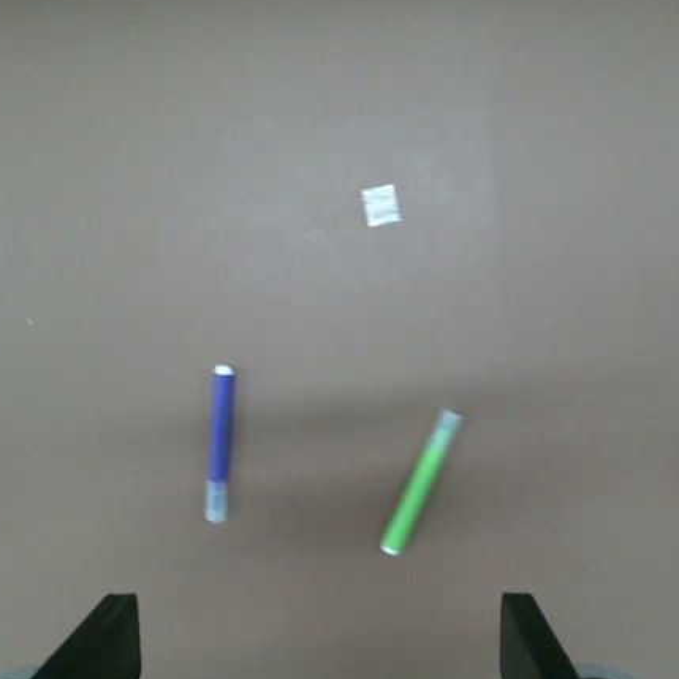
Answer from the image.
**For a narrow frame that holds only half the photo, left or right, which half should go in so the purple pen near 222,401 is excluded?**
Right.

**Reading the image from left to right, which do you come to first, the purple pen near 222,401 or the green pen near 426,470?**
The purple pen.

